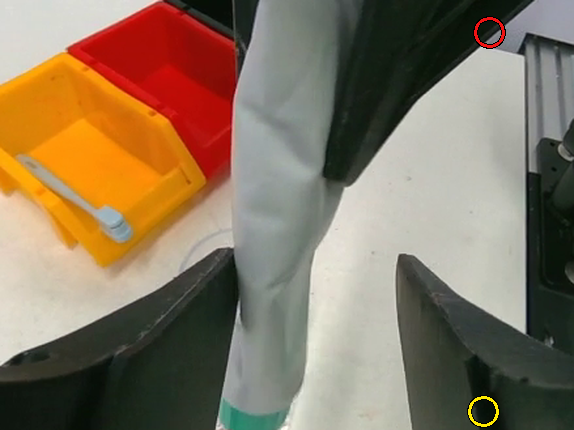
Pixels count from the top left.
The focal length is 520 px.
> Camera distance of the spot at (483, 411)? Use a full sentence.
The spot at (483, 411) sits 5.9 cm from the camera.
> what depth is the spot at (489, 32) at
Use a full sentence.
In camera coordinates, the spot at (489, 32) has a depth of 11.7 cm.
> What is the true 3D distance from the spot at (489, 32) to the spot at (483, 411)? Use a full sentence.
The actual distance between the spot at (489, 32) and the spot at (483, 411) is close to 9.2 cm.
